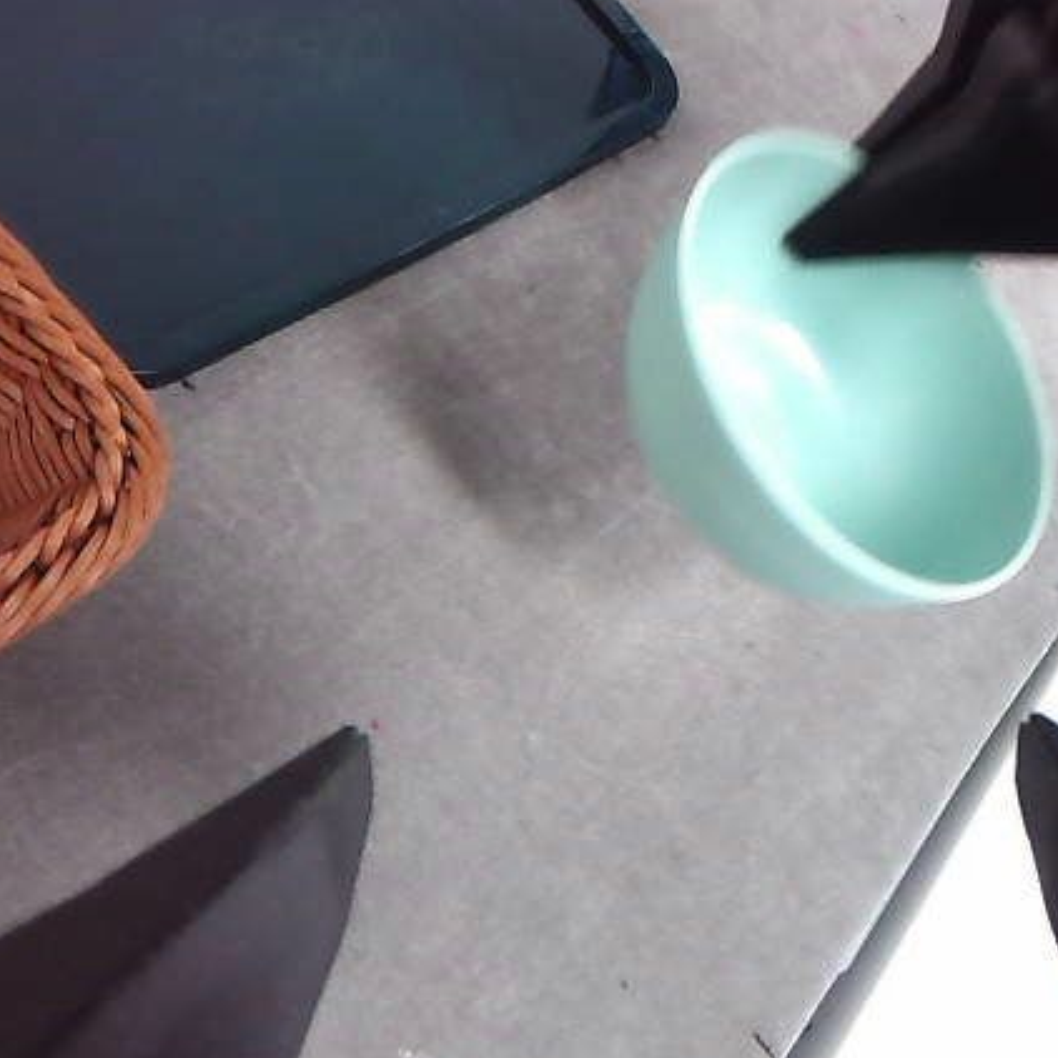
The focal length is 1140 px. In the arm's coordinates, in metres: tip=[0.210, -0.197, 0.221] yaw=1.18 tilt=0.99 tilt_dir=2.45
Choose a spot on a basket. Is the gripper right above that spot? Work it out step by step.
Basket: pixel (18, 434)
Spot straight below the gripper: (366, 1006)
Offset right in the image ≈ -0.102 m
Offset up in the image ≈ 0.106 m
Image right, in the arm's axes = (cos(yaw), sin(yaw)) = (cos(1.18), sin(1.18)) = (0.381, 0.925)
Image up, in the arm's axes = (-sin(yaw), cos(yaw)) = (-0.925, 0.381)
Move = offset right × image right + offset up × image up = -0.102 × (0.381, 0.925) + 0.106 × (-0.925, 0.381) = (-0.137, -0.054) m
Target = tip + move = (0.210, -0.197) + (-0.137, -0.054) = (0.073, -0.251) m
Length of the move = √((-0.137)² + (-0.054)²) = 0.147 m
Lined up (within 0.02 m)? 0.147 ≥ 0.02, so no
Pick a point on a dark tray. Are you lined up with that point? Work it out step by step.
Dark tray: pixel (236, 96)
Spot straight below the gripper: (366, 1006)
Offset right in the image ≈ -0.084 m
Offset up in the image ≈ 0.262 m
Image right, in the arm's axes = (cos(yaw), sin(yaw)) = (cos(1.18), sin(1.18)) = (0.381, 0.925)
Image up, in the arm's axes = (-sin(yaw), cos(yaw)) = (-0.925, 0.381)
Move = offset right × image right + offset up × image up = -0.084 × (0.381, 0.925) + 0.262 × (-0.925, 0.381) = (-0.274, 0.022) m
Target = tip + move = (0.210, -0.197) + (-0.274, 0.022) = (-0.064, -0.175) m
Length of the move = √((-0.274)² + 0.022²) = 0.275 m
Lined up (within 0.02 m)? 0.275 ≥ 0.02, so no
